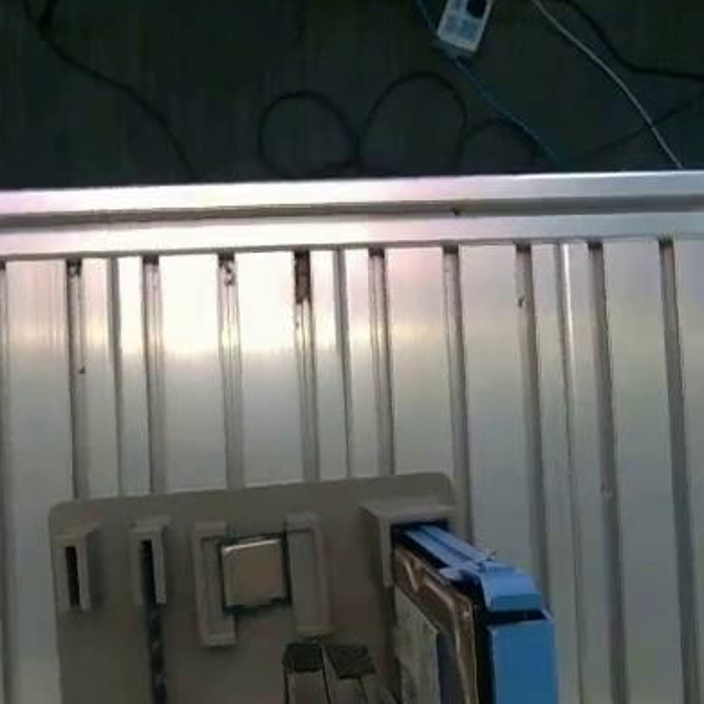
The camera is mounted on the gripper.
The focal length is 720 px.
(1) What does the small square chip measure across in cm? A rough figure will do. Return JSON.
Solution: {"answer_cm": 3}
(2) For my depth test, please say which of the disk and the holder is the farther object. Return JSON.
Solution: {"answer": "holder"}
